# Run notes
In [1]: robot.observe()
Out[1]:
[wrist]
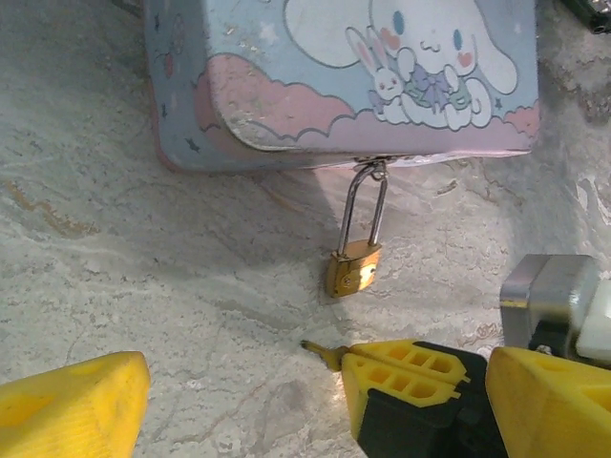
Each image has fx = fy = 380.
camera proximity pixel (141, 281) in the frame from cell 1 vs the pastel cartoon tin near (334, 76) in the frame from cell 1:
The pastel cartoon tin near (334, 76) in the frame from cell 1.
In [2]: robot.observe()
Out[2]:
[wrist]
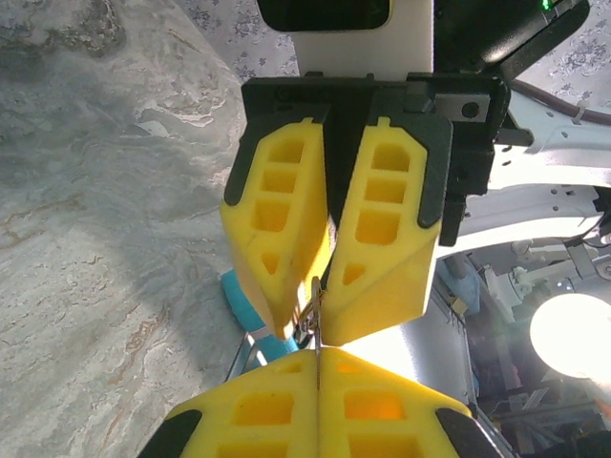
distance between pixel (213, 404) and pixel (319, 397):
1.9 cm.
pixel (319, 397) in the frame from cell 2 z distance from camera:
6.7 cm.
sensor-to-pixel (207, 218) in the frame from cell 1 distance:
16.9 cm.
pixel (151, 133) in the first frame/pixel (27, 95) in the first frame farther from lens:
Pixel (151, 133) in the first frame.
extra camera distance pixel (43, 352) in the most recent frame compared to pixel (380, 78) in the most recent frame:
8.8 cm.
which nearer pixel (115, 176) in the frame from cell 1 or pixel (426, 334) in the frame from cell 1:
Pixel (115, 176) in the frame from cell 1.
